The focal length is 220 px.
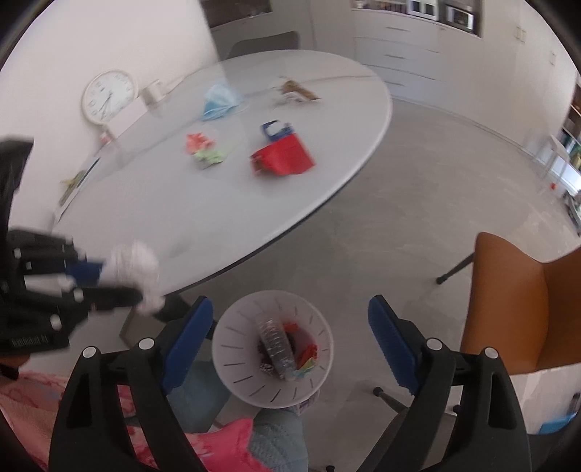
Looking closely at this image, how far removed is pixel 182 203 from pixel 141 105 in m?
0.74

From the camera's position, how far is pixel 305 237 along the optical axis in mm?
1124

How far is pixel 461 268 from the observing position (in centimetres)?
69.1

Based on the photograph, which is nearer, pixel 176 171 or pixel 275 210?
pixel 275 210

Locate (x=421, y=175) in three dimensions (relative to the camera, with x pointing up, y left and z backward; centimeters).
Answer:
(41.1, -84.1, -120.3)

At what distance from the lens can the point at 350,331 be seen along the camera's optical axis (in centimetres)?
86.6

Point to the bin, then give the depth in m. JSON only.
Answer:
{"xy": [232, 367], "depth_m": 0.441}

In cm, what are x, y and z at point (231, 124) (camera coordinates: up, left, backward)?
(25.2, 12.7, -43.2)

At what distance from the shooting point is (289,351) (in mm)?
526

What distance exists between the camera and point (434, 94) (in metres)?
1.44

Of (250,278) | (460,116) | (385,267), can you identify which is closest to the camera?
(385,267)

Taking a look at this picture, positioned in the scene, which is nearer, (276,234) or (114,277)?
(114,277)

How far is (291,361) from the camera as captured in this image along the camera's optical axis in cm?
53.8

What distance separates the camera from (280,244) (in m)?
1.12

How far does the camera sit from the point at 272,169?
0.29 metres

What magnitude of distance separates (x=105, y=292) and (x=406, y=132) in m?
1.89

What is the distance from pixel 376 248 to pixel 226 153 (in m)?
0.87

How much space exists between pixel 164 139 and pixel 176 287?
0.43 m
